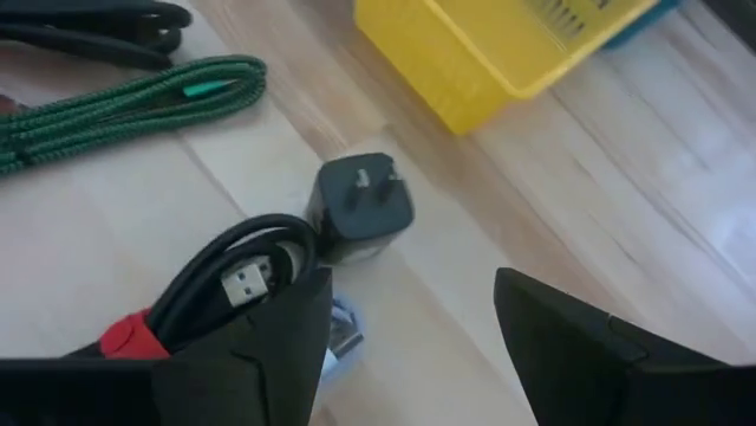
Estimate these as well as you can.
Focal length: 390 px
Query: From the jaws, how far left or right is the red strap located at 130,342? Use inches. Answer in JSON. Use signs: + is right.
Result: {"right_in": -3.4}
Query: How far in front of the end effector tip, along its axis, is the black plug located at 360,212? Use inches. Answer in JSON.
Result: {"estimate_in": 1.4}
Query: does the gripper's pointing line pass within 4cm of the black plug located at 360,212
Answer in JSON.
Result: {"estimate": true}
